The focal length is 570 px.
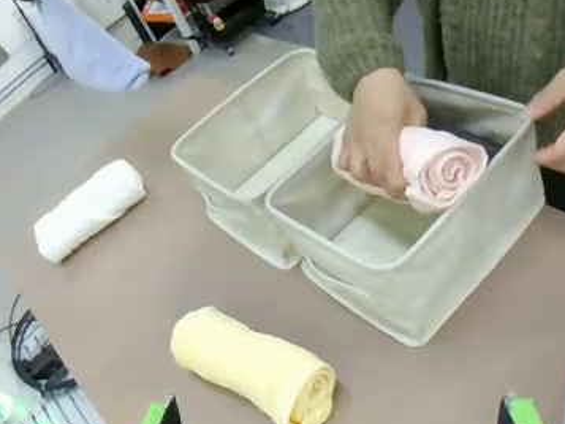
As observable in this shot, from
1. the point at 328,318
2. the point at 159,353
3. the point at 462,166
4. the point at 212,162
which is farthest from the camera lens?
the point at 212,162

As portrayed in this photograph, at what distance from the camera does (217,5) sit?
3.351m

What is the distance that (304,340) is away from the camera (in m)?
0.696

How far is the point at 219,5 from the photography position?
132.38 inches

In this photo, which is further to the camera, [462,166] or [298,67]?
[298,67]

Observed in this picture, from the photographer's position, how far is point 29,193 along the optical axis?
3061mm

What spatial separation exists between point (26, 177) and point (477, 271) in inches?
122.85

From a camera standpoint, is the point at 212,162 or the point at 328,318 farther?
the point at 212,162

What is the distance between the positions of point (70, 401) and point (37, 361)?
124mm

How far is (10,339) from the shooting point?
109.1 centimetres

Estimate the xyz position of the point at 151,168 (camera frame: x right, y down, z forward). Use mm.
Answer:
(-253, -85, 1088)

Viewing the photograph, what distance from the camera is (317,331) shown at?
69.9 cm

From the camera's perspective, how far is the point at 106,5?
425.7 centimetres

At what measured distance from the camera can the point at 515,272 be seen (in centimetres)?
64.7

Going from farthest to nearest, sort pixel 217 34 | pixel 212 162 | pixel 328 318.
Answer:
pixel 217 34, pixel 212 162, pixel 328 318

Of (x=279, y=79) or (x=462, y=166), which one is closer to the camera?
(x=462, y=166)

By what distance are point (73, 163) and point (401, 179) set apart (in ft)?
9.300

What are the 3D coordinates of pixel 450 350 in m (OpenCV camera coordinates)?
(0.187, 0.154, 0.613)

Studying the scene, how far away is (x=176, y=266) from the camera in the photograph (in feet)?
2.867

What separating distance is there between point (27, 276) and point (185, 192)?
35.3 cm

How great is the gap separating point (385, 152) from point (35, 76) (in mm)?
4223

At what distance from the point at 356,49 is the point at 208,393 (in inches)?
17.68

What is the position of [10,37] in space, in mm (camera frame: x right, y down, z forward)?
(-2081, -1351, 3923)
